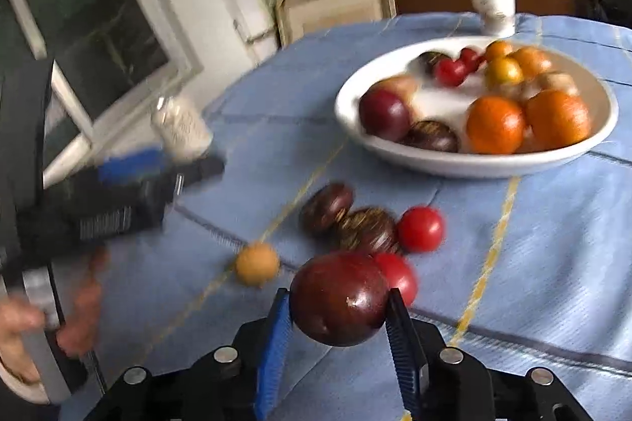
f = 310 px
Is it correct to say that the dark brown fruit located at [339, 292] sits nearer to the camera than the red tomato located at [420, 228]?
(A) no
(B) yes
(B)
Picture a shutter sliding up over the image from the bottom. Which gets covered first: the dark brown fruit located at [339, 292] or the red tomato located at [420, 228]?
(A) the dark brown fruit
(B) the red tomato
(A)
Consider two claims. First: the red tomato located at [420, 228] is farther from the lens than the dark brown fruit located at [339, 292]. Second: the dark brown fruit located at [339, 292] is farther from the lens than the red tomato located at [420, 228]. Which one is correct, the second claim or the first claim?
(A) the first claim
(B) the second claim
(A)
